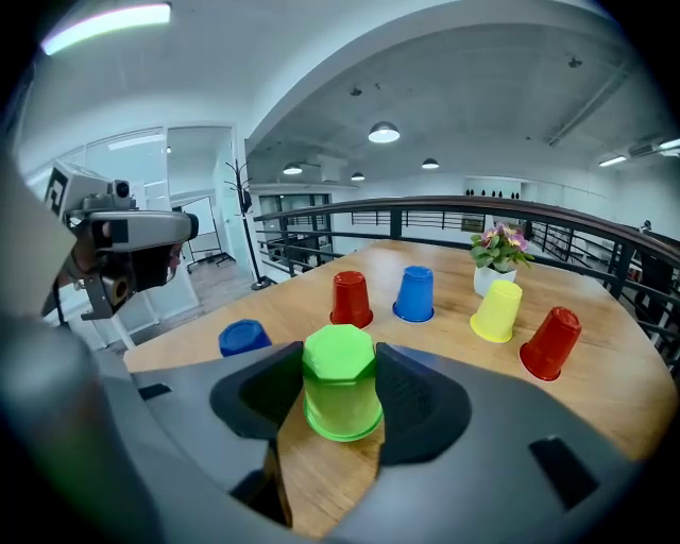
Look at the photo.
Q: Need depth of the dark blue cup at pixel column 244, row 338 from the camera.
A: Approx. 12.9 centimetres
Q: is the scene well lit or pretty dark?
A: well lit
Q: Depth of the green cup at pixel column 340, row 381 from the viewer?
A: Approx. 8.0 centimetres
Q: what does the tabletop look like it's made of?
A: wood, by the look of it
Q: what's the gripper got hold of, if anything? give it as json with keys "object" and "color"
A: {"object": "cup", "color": "green"}
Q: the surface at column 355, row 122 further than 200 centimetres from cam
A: Yep
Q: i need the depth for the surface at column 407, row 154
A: Approx. 457.2 centimetres
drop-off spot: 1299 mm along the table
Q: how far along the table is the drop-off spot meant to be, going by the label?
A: the drop-off spot is given as 1299 mm along the table.
